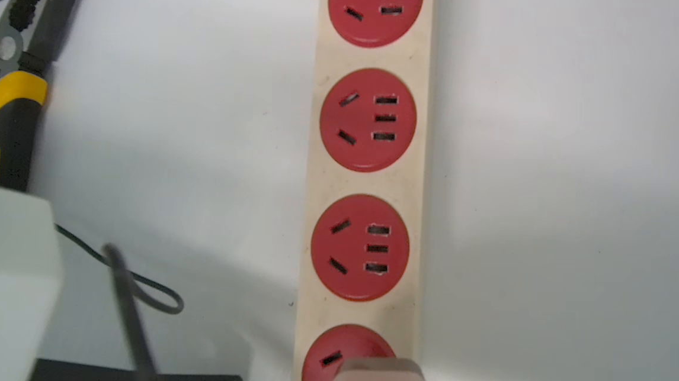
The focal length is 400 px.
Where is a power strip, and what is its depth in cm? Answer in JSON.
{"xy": [359, 275], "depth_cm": 14.6}
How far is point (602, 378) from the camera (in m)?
0.156
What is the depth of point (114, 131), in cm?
20.5
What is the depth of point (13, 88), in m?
0.199
